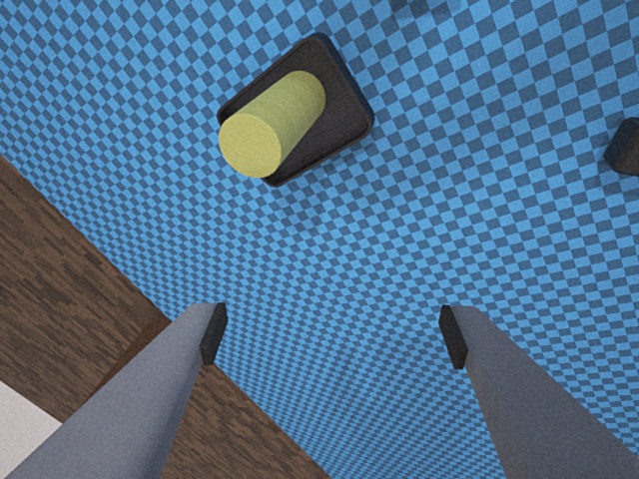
depth to the tray at (334, 116) (centimetres) ... 26.0
the cylinder at (272, 125) → the tray at (334, 116) length (centimetres) ... 8.9
the spot at pixel (54, 71) range from camera (centimetres) ... 30.4
sensor-to-cylinder at (272, 125) distance (centimetres) ... 18.3
additional distance the spot at pixel (83, 325) beyond the spot at pixel (133, 28) (centimetres) ... 199.1
depth of the spot at pixel (246, 396) (centimetres) ... 223.0
the spot at pixel (283, 190) distance to camera (centimetres) ... 31.3
